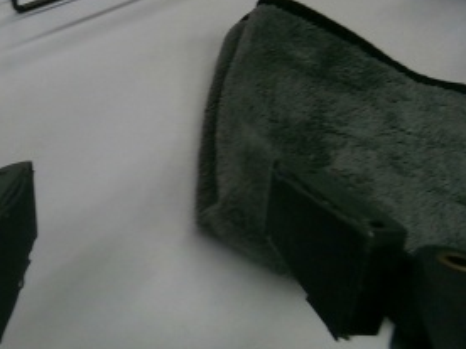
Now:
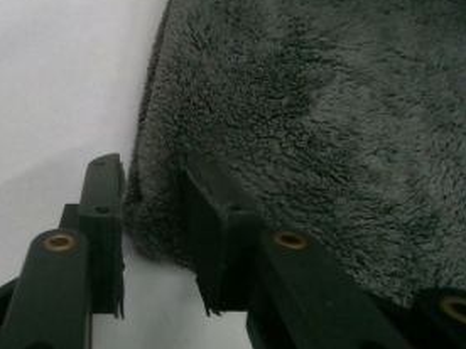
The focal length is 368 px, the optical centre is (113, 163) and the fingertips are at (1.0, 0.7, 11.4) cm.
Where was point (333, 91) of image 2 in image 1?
[346, 152]
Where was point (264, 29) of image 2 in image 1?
[294, 104]
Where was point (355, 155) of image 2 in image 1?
[371, 194]
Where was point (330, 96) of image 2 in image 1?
[344, 155]
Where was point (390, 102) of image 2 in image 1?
[396, 163]
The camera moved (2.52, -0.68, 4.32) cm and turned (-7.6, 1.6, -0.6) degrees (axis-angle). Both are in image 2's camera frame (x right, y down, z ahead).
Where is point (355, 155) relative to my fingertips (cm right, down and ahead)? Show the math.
Same point in image 1: (371, 194)
Lens distortion: small
With the camera's turn undone = (371, 194) rotated by (7.6, -1.6, 0.6) degrees = (355, 148)
Shift in y = 148 − 155 = -7 px, too small to triangulate
Depth by eye ≈ 11.6 cm
Right of the camera = (x − centre x) × depth / focal length = (355 − 113) × 11.6 / 368 = 7.6 cm
Down from the camera = (y − centre y) × depth / focal length = (155 − 163) × 11.6 / 368 = -0.3 cm
Offset = (right, down, depth) − fingertips = (7.6, -0.3, 11.6) − (1.0, 0.7, 11.4) = (6.6, -1.0, 0.2) cm
Is that point where the fingertips would close? no
